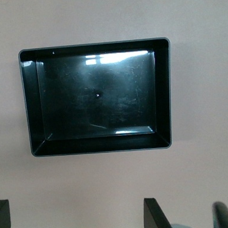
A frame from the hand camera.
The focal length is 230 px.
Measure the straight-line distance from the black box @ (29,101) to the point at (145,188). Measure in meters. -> About 0.399 m.
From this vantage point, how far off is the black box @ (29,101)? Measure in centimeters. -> About 51.3 cm.
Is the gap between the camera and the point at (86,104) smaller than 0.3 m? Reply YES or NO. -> NO.
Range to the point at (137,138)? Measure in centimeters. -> About 59.2 cm.
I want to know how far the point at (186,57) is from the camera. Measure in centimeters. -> About 59.8 cm.
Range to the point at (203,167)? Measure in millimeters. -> About 649 mm.
